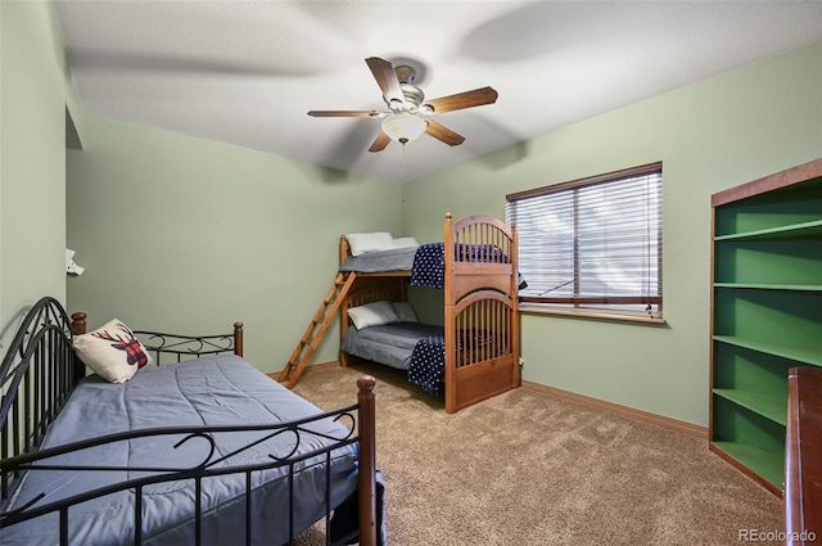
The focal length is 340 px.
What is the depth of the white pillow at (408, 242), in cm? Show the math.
Opposite edges: (393, 243), (417, 241)
Actual size ≈ 28.5 cm
Apparent size = √((417 - 393)² + (243 - 241)²) = 24 px
Depth = focal length × actual size / apparent size = 340 × 28.5 / 24 = 403.8 cm
